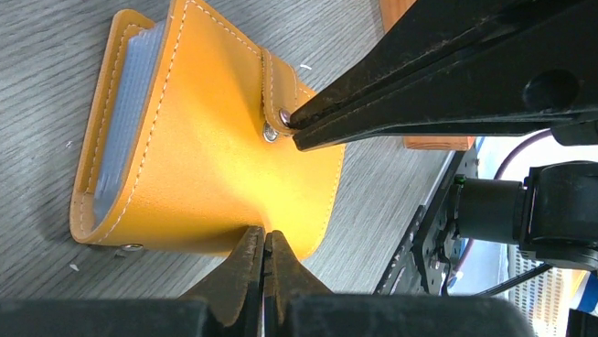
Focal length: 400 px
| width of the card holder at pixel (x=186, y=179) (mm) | 74 |
